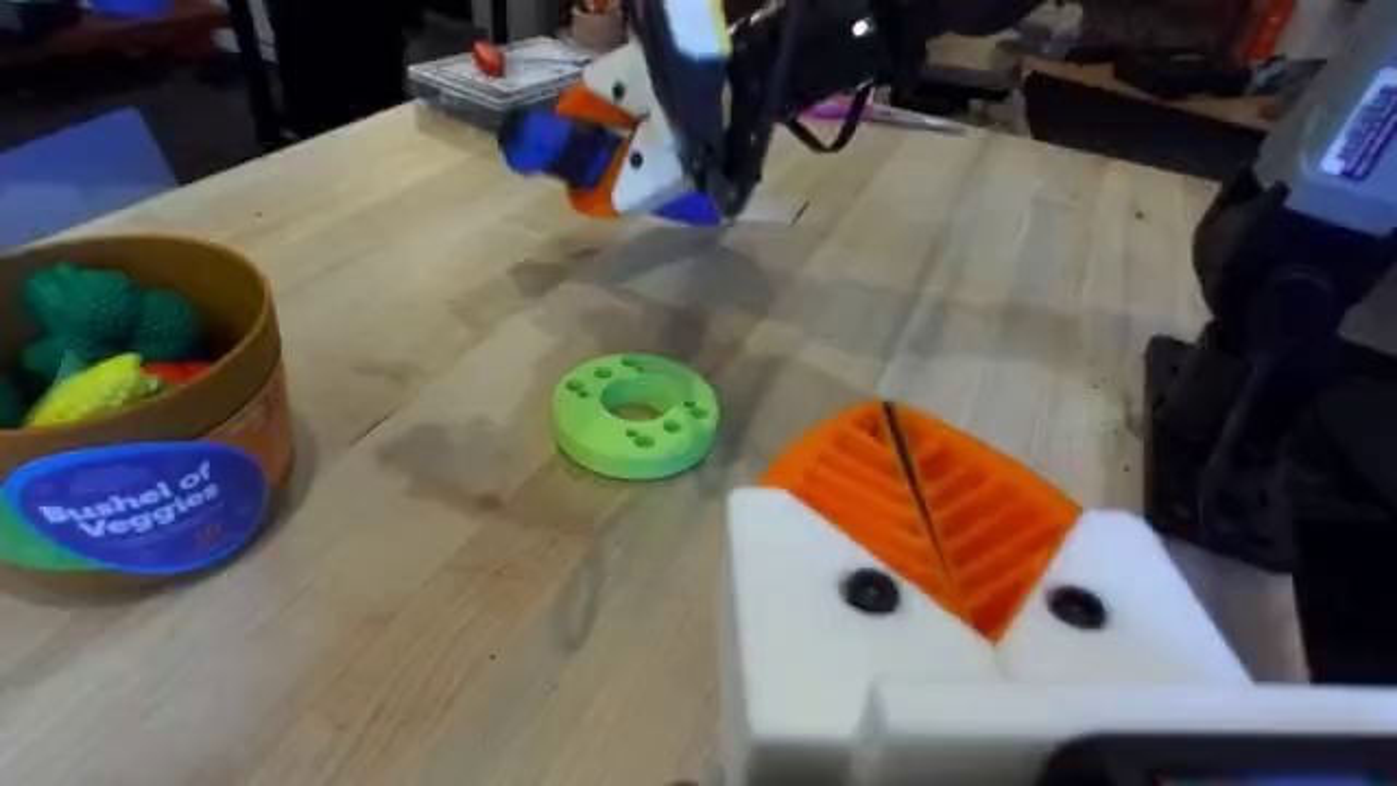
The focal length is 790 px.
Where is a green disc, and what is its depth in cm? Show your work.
Location: (634, 402)
Edges: (553, 417), (719, 417)
Size in pixels = 719 - 553 = 166 px
Physical size ≈ 8.6 cm
Depth = focal length * physical size / size in pixels = 790 * 8.6 / 166 = 40.9 cm
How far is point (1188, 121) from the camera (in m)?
1.765
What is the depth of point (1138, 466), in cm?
45.1
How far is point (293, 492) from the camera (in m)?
0.375
